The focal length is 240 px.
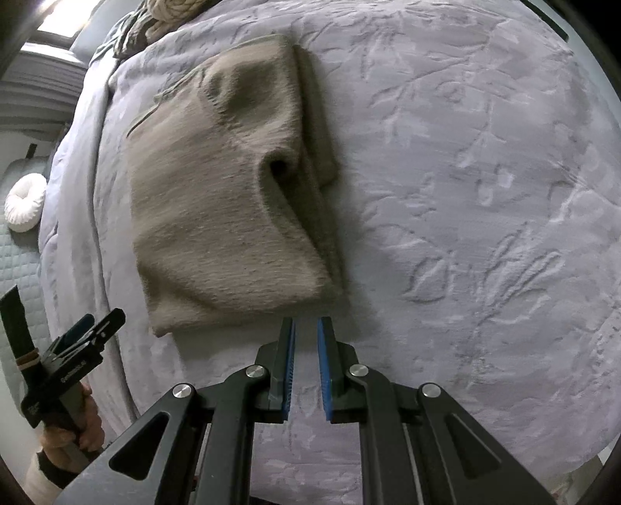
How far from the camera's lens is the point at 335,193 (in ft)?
0.505

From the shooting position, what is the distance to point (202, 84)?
0.526 feet

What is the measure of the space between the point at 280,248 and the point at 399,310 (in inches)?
3.19

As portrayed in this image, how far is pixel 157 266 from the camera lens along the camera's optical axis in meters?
0.179

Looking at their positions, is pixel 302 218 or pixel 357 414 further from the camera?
pixel 302 218

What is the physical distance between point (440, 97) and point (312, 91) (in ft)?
0.328

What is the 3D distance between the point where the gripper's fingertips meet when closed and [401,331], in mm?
57

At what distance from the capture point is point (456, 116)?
0.111 metres

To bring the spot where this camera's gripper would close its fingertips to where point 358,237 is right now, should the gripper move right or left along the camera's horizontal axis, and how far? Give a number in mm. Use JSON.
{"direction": "right", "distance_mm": 32}

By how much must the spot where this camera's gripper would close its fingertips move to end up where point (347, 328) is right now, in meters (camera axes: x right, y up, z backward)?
(0.026, -0.005, -0.018)

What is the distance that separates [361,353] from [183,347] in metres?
0.176

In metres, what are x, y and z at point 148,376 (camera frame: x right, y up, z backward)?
(-0.214, -0.152, -0.245)

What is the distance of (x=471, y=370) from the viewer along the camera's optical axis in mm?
108

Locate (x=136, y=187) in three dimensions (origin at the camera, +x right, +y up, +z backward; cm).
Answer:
(-17.7, 7.9, -19.3)

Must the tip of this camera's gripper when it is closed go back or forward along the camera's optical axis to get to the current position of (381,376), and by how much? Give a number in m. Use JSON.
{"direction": "back", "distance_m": 0.058}

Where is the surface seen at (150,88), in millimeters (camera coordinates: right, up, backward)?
(-253, 286, -245)

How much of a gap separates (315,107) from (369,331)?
0.167 meters

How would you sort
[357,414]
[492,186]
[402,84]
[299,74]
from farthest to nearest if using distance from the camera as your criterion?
[299,74]
[402,84]
[492,186]
[357,414]

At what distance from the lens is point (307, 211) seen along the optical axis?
15.2cm

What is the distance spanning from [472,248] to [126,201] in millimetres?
392

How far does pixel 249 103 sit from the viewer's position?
155 millimetres

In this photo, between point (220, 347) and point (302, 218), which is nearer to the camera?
point (302, 218)

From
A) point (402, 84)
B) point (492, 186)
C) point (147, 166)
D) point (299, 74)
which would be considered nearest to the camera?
point (492, 186)

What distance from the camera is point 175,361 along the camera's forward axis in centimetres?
21.5

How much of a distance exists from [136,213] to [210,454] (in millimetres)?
235

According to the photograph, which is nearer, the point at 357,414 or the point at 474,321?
the point at 357,414

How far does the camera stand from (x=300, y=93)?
0.492 ft
